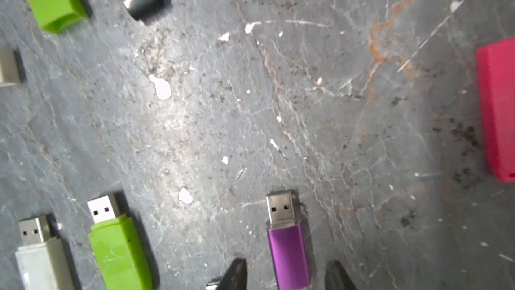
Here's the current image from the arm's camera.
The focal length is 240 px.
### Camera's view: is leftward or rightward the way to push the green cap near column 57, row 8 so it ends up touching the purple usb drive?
rightward

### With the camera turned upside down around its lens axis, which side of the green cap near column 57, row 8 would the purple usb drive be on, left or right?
left

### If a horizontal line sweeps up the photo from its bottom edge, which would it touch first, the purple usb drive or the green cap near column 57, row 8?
the purple usb drive

